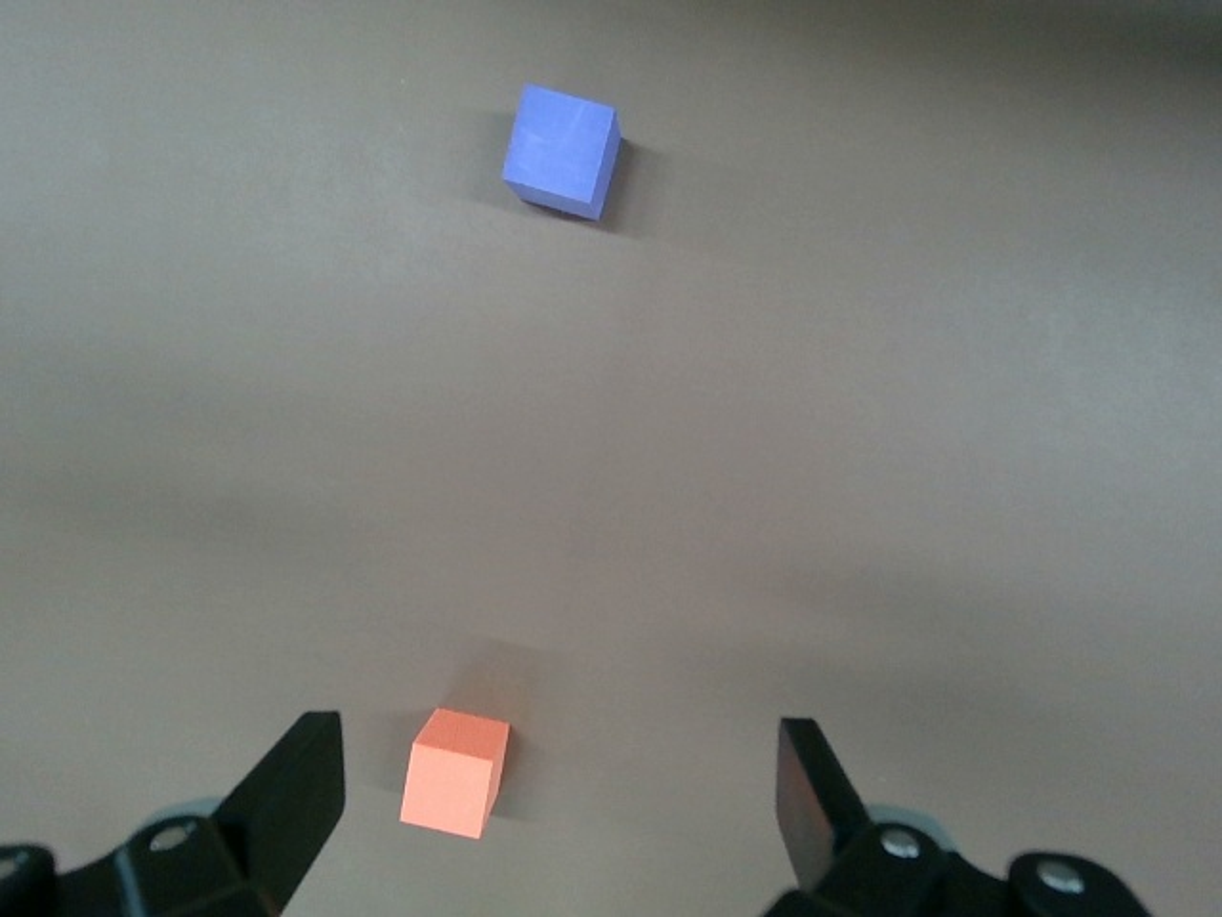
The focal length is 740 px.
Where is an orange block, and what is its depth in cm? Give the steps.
Pixel: (455, 765)
Opposite edges: (409, 761), (498, 782)
Size in the image = sqrt((498 - 409)^2 + (782 - 761)^2) = 91 px
Real size: about 6.6 cm
Distance = focal length * real size / size in the image = 740 * 6.6 / 91 = 53.7 cm
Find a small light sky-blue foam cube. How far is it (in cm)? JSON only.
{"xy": [566, 134], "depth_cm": 46.2}
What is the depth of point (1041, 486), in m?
0.53
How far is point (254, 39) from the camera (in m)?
0.52
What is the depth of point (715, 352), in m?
0.53
